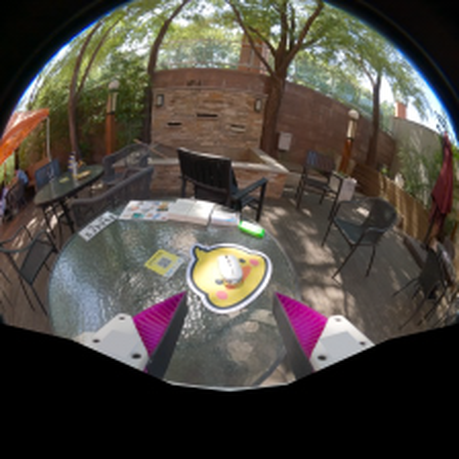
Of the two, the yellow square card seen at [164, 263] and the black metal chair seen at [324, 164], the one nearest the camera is the yellow square card.
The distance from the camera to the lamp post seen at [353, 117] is 257.4 centimetres.
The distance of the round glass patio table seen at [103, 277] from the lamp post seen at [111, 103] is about 357.1 centimetres.
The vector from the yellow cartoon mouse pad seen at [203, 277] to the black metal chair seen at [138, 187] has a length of 74.9 centimetres.
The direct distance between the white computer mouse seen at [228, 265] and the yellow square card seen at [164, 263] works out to 17.5 centimetres.
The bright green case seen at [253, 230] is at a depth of 61.9 centimetres.
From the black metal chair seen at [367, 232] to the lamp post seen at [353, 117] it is 328.0 centimetres.
